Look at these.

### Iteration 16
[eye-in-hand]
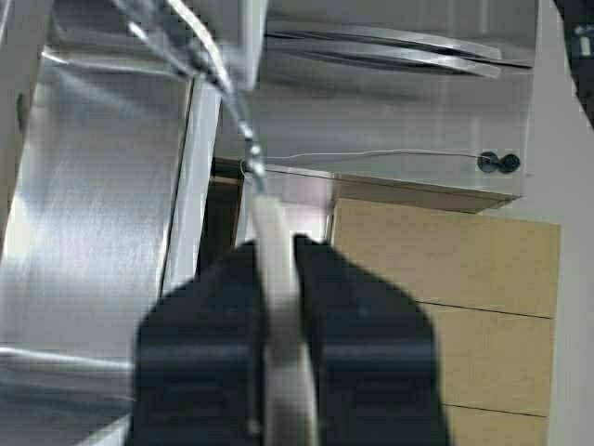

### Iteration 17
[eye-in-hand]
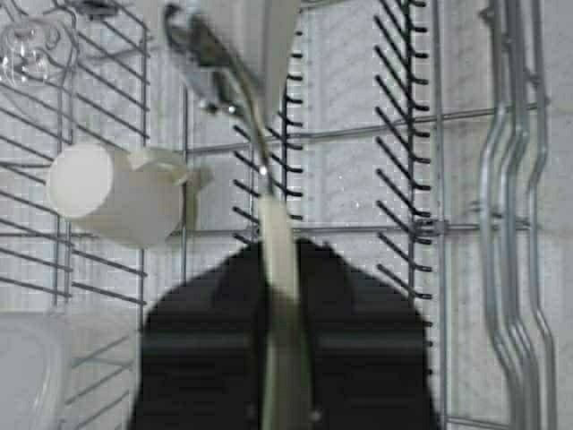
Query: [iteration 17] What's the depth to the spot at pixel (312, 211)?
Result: Around 0.44 metres
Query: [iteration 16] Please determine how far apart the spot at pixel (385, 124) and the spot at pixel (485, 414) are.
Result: Around 1.05 metres
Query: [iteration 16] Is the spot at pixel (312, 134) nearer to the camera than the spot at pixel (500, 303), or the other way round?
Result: The spot at pixel (312, 134)
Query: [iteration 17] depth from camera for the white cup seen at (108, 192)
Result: Around 0.41 metres
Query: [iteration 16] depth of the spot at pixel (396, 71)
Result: Around 1.85 metres
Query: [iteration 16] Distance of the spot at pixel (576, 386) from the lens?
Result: Around 2.35 metres
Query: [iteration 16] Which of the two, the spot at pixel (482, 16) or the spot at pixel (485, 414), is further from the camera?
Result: The spot at pixel (485, 414)
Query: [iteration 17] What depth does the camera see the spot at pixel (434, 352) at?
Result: Around 0.38 metres
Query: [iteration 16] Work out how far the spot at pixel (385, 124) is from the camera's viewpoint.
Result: Around 1.85 metres
